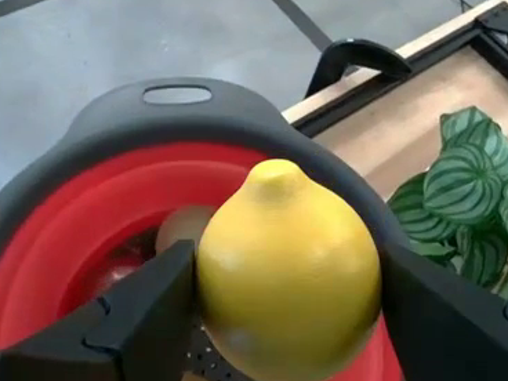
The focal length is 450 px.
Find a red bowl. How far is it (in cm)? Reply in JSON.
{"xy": [113, 202], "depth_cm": 22.7}
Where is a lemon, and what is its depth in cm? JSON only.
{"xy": [289, 257], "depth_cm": 8.6}
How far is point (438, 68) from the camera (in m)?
0.541
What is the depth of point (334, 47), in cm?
49.7
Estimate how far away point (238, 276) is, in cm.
8.8
